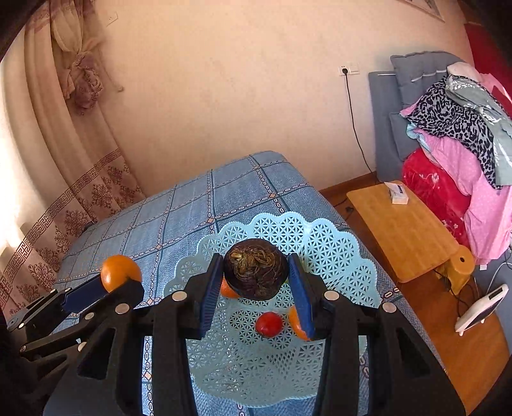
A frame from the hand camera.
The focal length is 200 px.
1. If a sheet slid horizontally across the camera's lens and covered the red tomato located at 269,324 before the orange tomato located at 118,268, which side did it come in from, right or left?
right
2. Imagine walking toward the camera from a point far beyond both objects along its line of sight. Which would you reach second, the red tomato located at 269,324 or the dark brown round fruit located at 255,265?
the dark brown round fruit
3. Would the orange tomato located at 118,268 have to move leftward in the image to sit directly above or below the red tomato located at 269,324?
no
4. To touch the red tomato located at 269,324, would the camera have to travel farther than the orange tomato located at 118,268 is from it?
yes
